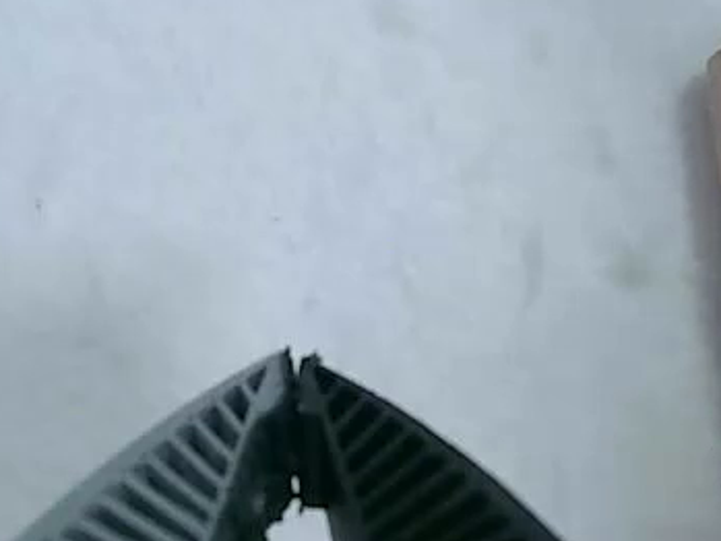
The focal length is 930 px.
1. which is deeper the spot at pixel [383, 221] or the spot at pixel [451, 461]
Use a full sentence.
Comparing the spot at pixel [451, 461] and the spot at pixel [383, 221], the more distant object is the spot at pixel [383, 221].
2. Which one is more distant from the lens: the spot at pixel [277, 255] or the spot at pixel [269, 473]? Use a full sentence.
Of the spot at pixel [277, 255] and the spot at pixel [269, 473], the one with the larger depth is the spot at pixel [277, 255].
3. I'd like the distance from the camera to the spot at pixel [627, 508]. Use a full sentence.
The estimated depth of the spot at pixel [627, 508] from the camera is 16.8cm.
4. the depth at the spot at pixel [315, 29]? Use a full sentence.
The image puts the spot at pixel [315, 29] at a depth of 17.3cm.
